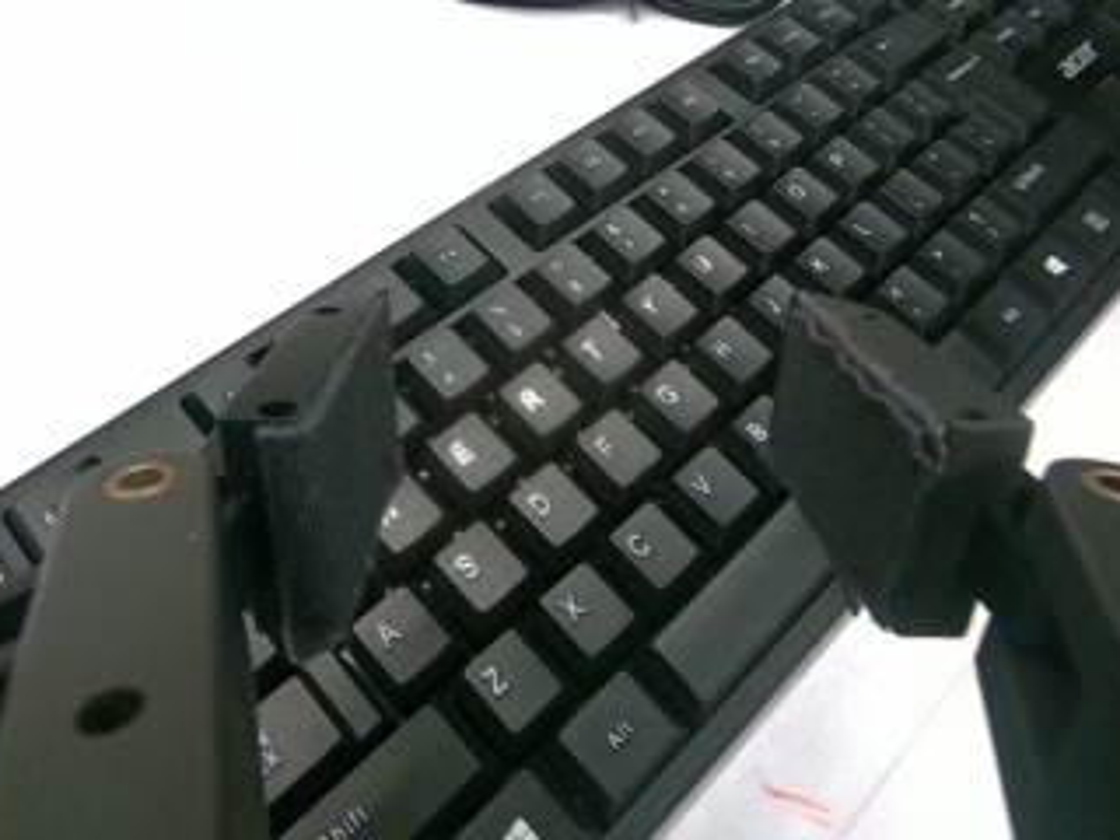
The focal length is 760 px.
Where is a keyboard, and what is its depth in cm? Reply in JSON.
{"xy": [939, 159], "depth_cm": 20.6}
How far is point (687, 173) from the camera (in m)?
0.196
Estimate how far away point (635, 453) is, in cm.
15.7
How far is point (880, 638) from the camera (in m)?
0.163
